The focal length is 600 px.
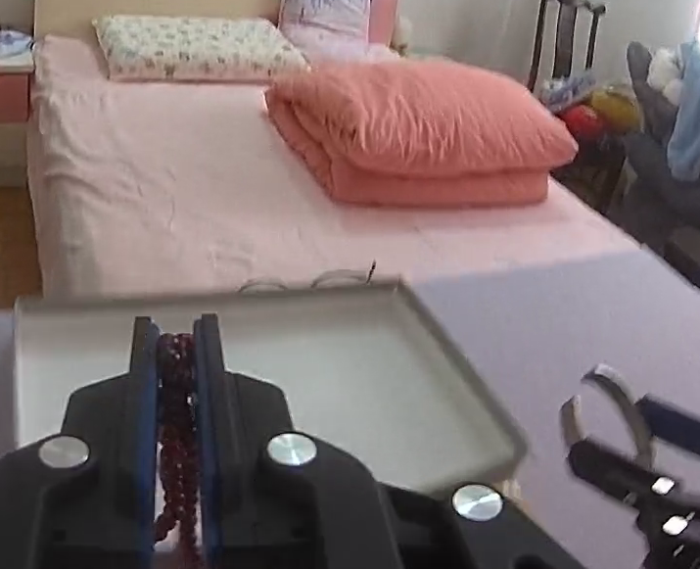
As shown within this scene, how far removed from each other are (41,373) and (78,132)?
1.129 metres

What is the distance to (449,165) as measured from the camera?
136.3 cm

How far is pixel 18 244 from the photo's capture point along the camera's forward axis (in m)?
1.563

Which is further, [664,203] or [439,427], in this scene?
[664,203]

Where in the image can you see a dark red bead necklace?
[176,460]

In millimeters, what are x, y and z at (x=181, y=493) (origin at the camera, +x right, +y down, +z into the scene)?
(-33, 45, 119)

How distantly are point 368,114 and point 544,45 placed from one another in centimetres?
181.7

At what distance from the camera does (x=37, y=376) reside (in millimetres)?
374

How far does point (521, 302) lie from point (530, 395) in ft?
0.464

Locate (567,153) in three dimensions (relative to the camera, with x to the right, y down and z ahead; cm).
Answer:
(59.6, -31.8, 151.4)

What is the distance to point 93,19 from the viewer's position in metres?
1.815

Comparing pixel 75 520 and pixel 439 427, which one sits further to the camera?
pixel 439 427

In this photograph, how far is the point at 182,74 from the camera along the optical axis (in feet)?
5.553

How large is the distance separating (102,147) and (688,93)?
6.226ft

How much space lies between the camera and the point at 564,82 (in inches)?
97.43

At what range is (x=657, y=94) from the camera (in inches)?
76.31

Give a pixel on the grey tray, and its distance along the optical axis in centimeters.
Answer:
(463, 382), 46.9 centimeters

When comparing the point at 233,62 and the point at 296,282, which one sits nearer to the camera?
the point at 296,282

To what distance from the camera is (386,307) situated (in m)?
0.538
